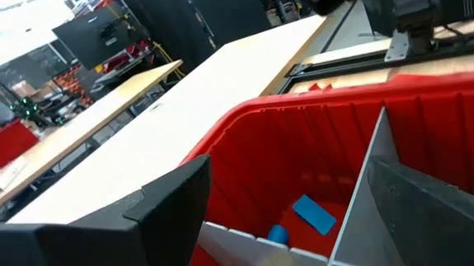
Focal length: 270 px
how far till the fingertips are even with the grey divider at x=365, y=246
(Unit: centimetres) 6.6 cm
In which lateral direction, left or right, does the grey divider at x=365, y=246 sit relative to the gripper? Right
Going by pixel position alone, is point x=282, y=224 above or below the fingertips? Below
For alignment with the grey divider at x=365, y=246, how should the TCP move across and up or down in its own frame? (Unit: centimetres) 6.8 cm right, 11.0 cm down
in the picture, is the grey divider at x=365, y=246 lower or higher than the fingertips Lower
